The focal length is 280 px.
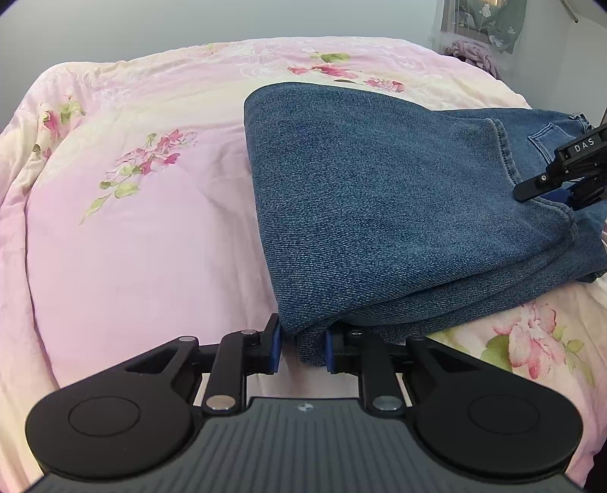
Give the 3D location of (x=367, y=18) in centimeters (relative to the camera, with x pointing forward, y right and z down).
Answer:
(128.1, 39.7, -147.8)

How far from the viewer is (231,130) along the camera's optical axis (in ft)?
0.966

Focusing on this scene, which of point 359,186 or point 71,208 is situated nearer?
point 359,186

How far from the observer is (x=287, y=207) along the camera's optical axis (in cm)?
14.8

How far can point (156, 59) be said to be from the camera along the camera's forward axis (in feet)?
1.679

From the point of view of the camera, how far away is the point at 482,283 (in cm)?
14.9

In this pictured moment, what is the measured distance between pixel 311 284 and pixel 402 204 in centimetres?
7.2

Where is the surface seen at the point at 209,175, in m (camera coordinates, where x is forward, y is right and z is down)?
(0.250, -0.090, -0.074)

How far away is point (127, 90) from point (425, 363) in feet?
2.121

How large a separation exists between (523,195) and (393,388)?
0.739 feet

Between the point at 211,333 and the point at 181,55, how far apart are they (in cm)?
67.6

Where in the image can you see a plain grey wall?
(151, 27)

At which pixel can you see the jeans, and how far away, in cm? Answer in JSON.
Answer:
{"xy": [398, 212], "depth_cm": 14.7}

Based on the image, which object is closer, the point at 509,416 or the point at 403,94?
the point at 509,416

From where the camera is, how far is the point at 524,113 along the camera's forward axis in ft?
1.023

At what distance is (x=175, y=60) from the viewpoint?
49.1cm

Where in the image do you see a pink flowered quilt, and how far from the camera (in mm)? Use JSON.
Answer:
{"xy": [144, 227], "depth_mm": 210}

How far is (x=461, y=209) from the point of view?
0.166 m

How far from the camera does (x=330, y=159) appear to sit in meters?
0.160

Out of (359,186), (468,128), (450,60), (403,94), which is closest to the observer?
(359,186)
